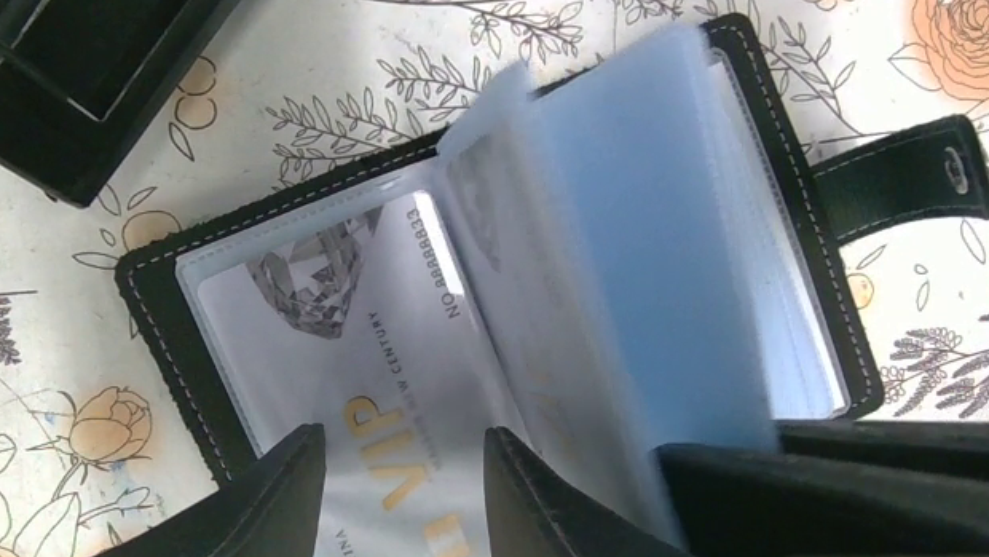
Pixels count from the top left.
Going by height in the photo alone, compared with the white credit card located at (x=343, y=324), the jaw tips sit lower.
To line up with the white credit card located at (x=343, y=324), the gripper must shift left.
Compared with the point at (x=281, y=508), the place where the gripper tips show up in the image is higher.
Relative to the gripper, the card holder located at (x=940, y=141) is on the right.
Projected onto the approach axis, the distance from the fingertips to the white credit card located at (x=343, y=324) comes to 0.8 in.
